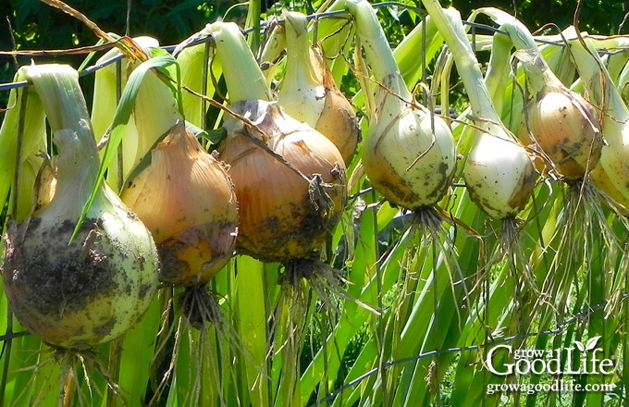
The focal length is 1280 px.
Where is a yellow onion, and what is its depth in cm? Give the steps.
Location: (185, 207)
Edge pixels: (170, 129), (202, 283)
Apparent size = sqrt((202 - 170)^2 + (283 - 129)^2) = 157 px
True size ≈ 10.2 cm
Distance = focal length * true size / apparent size = 1280 * 10.2 / 157 = 83.2 cm
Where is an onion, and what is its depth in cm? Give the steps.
Location: (275, 163)
Edge pixels: (221, 22), (308, 255)
Apparent size = sqrt((308 - 221)^2 + (255 - 22)^2) = 249 px
True size ≈ 17.2 cm
Distance = focal length * true size / apparent size = 1280 * 17.2 / 249 = 88.4 cm
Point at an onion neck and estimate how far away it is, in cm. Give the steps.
Location: (67, 136)
Edge pixels: (53, 64), (79, 215)
Apparent size = sqrt((79 - 53)^2 + (215 - 64)^2) = 153 px
True size ≈ 9.6 cm
Distance = focal length * true size / apparent size = 1280 * 9.6 / 153 = 80.3 cm
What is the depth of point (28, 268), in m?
0.78
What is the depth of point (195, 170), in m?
0.84
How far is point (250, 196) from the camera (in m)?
0.88
